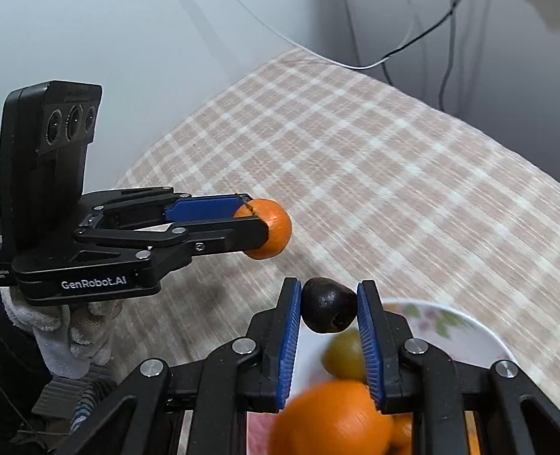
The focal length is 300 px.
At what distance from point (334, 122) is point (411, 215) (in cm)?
14.3

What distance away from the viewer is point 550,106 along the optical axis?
24.9cm

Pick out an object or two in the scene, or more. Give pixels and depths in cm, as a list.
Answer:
- greenish fruit [346, 356]: 16.1 cm

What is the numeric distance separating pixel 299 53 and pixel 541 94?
0.362 m

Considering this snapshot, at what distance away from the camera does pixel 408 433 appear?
5.41 inches

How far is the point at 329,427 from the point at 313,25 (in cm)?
54.9

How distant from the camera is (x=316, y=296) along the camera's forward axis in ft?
0.385

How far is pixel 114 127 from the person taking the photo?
36.8cm

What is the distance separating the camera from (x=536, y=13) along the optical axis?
0.587 ft

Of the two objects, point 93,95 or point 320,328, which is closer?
point 320,328

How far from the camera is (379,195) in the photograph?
0.254 metres

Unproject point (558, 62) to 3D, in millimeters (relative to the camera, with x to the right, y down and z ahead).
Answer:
(316, -193, 197)

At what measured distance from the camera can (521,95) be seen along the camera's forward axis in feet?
0.927

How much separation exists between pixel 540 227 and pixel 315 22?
0.468m

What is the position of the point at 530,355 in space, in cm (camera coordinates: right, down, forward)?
(17.3, 9.7, 14.6)

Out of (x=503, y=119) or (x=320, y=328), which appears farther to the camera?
(x=503, y=119)

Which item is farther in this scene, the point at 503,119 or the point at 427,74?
the point at 427,74

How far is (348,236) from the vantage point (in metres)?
0.247
